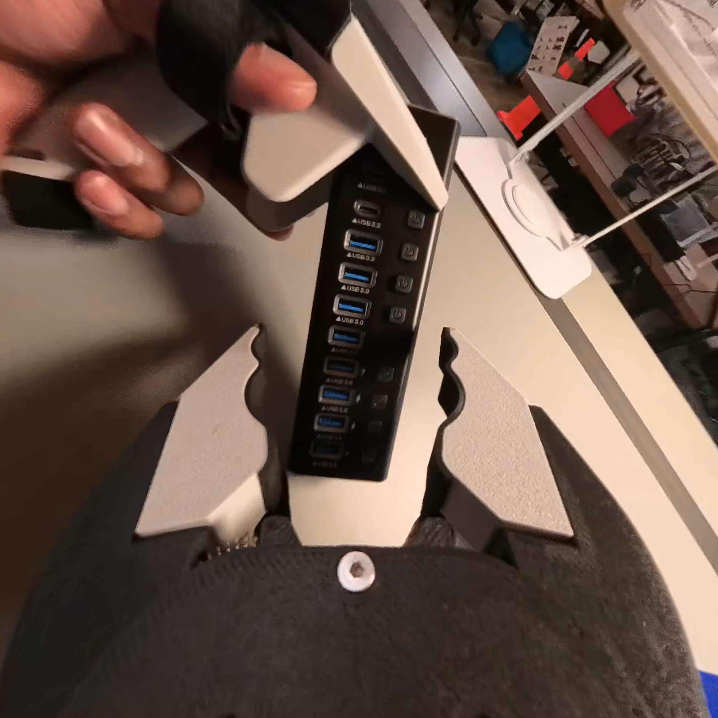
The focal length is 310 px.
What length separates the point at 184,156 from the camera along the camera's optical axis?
0.455 ft

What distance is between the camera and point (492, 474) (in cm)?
7.2

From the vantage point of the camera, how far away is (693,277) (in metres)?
1.29

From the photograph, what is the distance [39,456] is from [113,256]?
0.323ft

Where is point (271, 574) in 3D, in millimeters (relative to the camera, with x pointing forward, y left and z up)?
(50, 14, -35)

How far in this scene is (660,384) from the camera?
1.344ft

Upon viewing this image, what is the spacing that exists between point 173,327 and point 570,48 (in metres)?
5.21

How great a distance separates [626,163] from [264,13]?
6.675 ft

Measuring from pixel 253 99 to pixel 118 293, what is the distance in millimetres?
114

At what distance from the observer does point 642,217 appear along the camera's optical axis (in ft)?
3.92

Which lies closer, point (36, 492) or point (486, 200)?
point (36, 492)

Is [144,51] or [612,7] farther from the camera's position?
[612,7]

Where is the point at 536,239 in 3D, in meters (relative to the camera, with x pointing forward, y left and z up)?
(0.377, -0.217, 0.146)

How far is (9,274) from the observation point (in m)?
0.14

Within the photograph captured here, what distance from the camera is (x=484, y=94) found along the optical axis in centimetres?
290.6

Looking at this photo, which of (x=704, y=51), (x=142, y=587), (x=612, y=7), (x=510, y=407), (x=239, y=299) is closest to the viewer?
(x=142, y=587)

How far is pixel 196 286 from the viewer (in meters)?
0.17

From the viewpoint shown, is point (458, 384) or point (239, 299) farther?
point (239, 299)

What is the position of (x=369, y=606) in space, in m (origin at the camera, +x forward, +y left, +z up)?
(0.047, -0.002, -0.038)

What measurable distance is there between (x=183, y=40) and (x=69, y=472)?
0.16 meters

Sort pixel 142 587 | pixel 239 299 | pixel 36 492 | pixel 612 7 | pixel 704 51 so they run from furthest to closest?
pixel 612 7 → pixel 704 51 → pixel 239 299 → pixel 36 492 → pixel 142 587

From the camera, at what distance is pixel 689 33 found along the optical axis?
28.2 cm

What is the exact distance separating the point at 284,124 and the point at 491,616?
0.14m
